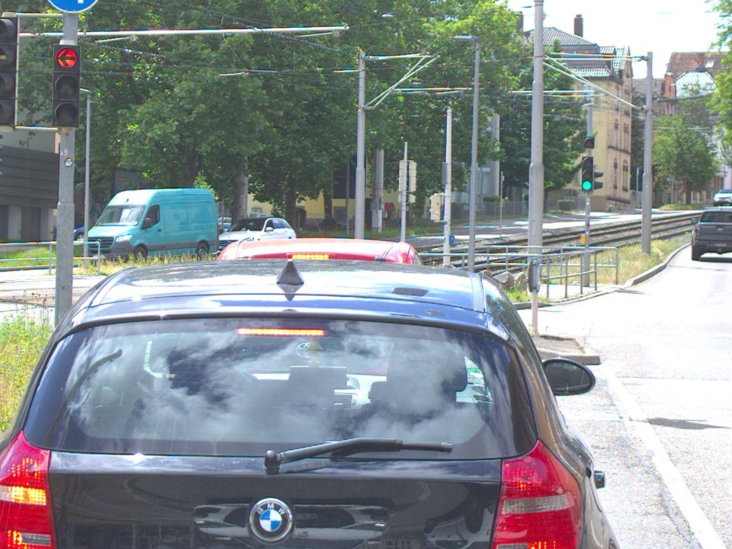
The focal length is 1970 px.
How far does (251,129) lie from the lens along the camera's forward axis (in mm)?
73134

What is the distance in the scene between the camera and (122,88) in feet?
241

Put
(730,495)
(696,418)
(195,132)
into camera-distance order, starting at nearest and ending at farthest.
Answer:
1. (730,495)
2. (696,418)
3. (195,132)

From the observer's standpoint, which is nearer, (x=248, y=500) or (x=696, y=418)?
(x=248, y=500)

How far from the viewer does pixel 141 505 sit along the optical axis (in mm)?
4484

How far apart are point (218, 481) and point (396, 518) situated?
1.33ft

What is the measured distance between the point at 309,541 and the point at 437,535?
0.34 meters

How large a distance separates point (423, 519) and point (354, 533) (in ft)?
0.86

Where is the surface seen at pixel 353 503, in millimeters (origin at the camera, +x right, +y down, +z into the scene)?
(-27, 505, 4389)

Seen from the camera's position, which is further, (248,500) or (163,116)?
(163,116)

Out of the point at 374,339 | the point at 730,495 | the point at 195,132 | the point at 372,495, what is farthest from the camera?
the point at 195,132

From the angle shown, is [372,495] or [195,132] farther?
[195,132]

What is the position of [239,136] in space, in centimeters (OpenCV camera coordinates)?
(-463, -503, 7211)

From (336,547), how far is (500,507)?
0.42 m

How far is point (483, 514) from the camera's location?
452 cm

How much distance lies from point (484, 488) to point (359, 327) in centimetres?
56

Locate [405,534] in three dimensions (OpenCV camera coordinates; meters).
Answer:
(0.09, 0.59, 4.50)

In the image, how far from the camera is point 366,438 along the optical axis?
500 cm

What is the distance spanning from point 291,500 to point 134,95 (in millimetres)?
73571

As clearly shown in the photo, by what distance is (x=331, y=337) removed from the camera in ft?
14.6

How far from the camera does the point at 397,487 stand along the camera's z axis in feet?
14.3

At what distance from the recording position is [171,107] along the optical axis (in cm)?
7105

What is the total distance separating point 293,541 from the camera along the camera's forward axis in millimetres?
4377
